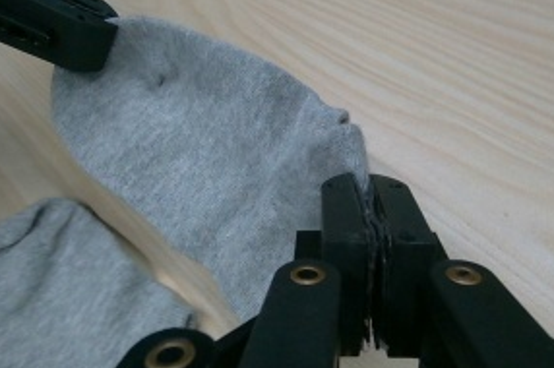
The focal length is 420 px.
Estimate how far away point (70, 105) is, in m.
0.17
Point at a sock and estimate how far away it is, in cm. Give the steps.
Pixel: (198, 130)
Opposite edges: (139, 209), (275, 66)
Size in the image = √((275 − 139)² + (209 − 66)²) = 197 px
Real size ≈ 7.7 cm
Distance from the camera = focal length × real size / size in the image = 420 × 7.7 / 197 = 16.4 cm
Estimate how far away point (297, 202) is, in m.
0.14
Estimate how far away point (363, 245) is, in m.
0.08
